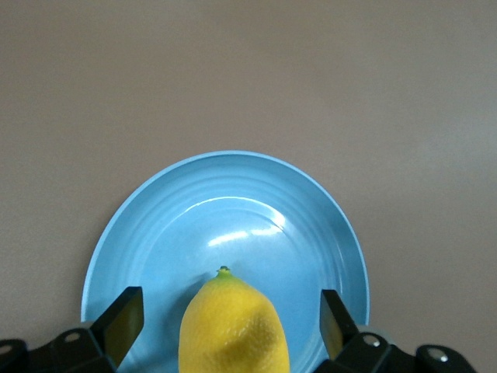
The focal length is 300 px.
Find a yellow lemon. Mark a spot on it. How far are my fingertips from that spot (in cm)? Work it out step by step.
Where the fingertips would meet: pixel (232, 303), depth ≈ 16.4 cm
Yellow lemon: pixel (233, 326), depth ≈ 14.7 cm
Ahead = object depth − fingertip depth = 14.7 − 16.4 = -1.7 cm
Right of the fingertips ≈ 0.2 cm
Down from the fingertips ≈ 0.5 cm
Total distance = √(ahead² + right² + down²) = √((-1.7)² + 0.2² + 0.5²) = 1.8 cm
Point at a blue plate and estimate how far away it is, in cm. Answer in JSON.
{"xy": [163, 225], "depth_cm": 20.6}
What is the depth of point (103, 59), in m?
0.226
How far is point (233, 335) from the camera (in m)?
0.145
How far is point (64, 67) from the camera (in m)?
0.214
